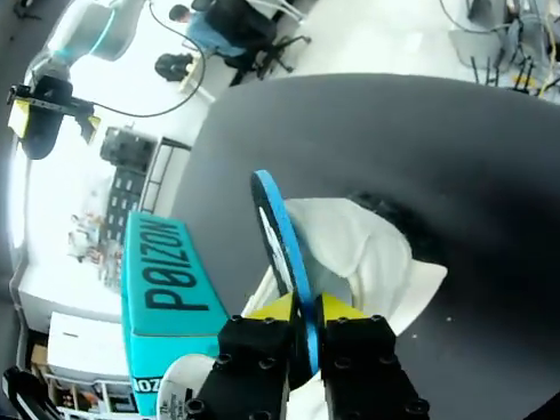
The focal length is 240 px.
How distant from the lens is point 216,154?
54.6 cm

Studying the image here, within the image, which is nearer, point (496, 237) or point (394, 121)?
point (496, 237)

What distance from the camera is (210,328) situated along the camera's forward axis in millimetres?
315

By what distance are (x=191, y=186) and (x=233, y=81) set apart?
8.525 feet

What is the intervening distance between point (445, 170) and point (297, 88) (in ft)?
0.900

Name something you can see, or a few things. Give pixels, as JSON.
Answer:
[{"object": "blue insole", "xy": [282, 248]}]

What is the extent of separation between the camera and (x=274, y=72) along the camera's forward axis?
6.901 feet

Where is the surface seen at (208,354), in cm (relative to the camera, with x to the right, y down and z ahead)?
(-11.5, 21.9, 31.1)

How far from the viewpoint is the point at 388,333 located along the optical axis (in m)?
0.072

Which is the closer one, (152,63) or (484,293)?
(484,293)

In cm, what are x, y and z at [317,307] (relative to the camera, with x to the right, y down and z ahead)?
(1.6, 4.5, 10.5)

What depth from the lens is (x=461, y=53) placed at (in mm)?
566

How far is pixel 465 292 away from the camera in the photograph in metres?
0.123

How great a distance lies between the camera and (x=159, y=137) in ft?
7.661

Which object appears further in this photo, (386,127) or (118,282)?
(118,282)

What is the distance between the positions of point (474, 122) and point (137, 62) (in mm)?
3087

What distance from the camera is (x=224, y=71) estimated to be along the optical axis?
8.476 ft

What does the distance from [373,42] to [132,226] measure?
1645 mm
